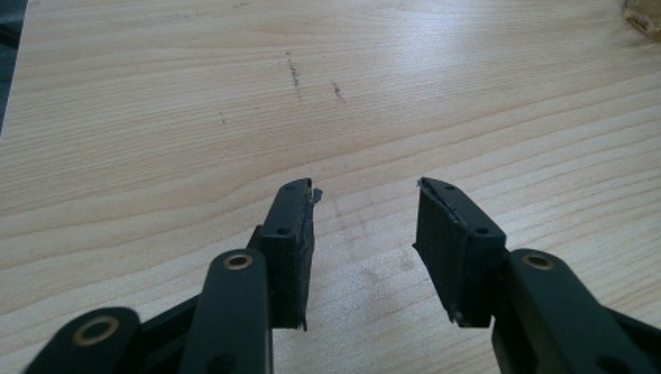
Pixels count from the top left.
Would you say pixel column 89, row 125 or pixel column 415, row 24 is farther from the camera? pixel column 415, row 24
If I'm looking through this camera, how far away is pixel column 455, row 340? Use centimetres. about 12.6 centimeters
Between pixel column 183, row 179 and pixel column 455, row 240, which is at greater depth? pixel column 183, row 179
